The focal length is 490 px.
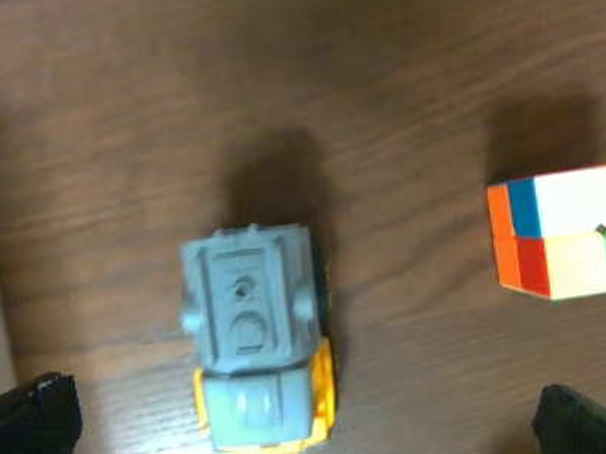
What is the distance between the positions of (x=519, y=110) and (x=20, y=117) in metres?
0.245

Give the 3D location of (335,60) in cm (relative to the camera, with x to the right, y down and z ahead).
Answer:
(1.6, -8.1, 23.9)

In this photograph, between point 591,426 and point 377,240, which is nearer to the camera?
point 591,426

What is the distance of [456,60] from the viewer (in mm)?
240

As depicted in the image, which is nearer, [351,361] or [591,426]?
[591,426]

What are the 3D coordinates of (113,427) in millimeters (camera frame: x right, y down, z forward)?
(-95, 100, 239)

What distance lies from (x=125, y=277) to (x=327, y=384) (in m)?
0.112

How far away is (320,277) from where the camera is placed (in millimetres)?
239

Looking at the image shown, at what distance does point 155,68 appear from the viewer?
0.239 metres

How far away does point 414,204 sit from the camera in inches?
9.42

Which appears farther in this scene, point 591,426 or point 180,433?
point 180,433

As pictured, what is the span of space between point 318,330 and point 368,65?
132mm

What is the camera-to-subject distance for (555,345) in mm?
240

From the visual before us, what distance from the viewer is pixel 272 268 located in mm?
172

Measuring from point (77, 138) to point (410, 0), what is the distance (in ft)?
0.579

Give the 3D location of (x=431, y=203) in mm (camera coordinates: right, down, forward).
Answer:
(63, -12, 239)

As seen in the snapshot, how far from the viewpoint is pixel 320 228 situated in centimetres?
23.9

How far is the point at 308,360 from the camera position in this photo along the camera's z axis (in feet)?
0.585

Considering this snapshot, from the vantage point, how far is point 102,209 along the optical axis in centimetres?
23.9

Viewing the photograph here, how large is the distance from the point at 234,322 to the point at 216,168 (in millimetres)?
95
